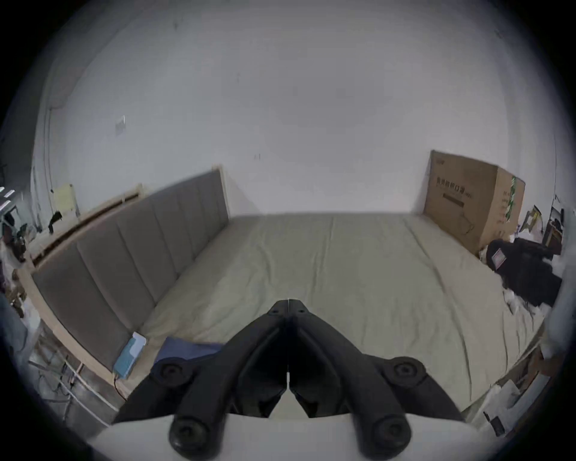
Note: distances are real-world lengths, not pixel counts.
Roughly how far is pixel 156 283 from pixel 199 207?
44.3 centimetres

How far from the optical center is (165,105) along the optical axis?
83.9 centimetres

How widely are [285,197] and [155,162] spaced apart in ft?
3.705

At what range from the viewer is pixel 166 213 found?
0.561 meters

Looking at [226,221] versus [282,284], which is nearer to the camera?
[282,284]

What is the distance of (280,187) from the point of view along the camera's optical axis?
1.108 m

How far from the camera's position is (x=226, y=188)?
1.134 metres

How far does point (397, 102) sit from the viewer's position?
75.3 cm

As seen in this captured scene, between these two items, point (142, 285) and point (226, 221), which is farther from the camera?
point (226, 221)

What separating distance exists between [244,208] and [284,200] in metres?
0.298

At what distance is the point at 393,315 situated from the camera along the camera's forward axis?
1.310 feet

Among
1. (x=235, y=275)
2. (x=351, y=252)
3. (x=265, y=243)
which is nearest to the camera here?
(x=235, y=275)

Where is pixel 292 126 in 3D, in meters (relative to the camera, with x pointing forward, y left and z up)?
(0.922, -0.029, 0.643)

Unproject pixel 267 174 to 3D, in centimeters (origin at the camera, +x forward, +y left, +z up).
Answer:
(107.6, 13.4, 37.1)

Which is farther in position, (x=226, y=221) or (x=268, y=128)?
(x=226, y=221)

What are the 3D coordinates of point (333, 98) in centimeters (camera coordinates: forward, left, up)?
(81.4, -27.4, 81.0)

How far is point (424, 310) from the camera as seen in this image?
0.382 metres

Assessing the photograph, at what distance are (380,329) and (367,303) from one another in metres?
0.097

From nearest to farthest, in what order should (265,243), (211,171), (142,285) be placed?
(142,285) < (265,243) < (211,171)

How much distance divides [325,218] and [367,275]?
555mm

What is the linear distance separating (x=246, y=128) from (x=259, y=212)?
0.588m

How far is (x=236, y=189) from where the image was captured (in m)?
1.133

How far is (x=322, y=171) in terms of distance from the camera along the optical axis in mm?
1037
